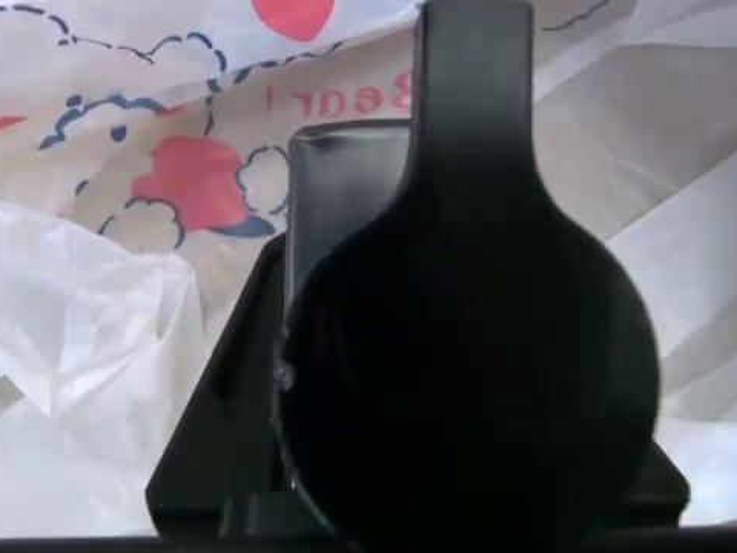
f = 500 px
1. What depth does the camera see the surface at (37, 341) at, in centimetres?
About 12.7cm.
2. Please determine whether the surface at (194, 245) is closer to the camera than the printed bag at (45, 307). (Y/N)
N.
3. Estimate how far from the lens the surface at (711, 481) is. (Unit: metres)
Maybe 0.126m.
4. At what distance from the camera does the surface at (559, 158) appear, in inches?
Approximately 7.2in.
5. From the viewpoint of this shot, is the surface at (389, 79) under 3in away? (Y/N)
N.
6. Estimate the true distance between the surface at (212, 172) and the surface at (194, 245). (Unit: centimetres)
They're about 2.8cm apart.
